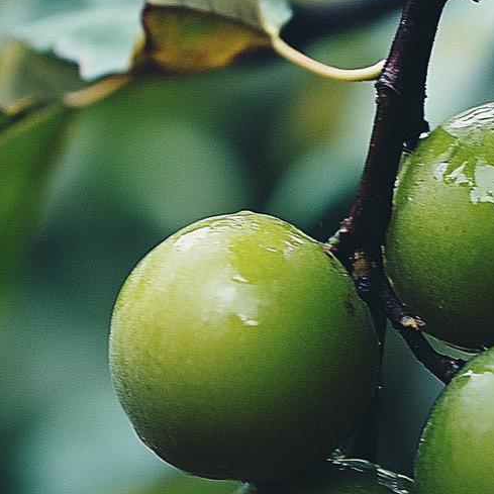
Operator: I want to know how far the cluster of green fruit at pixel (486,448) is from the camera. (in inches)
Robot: 7.4 in
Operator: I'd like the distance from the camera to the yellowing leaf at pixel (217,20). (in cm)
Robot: 22.8 cm
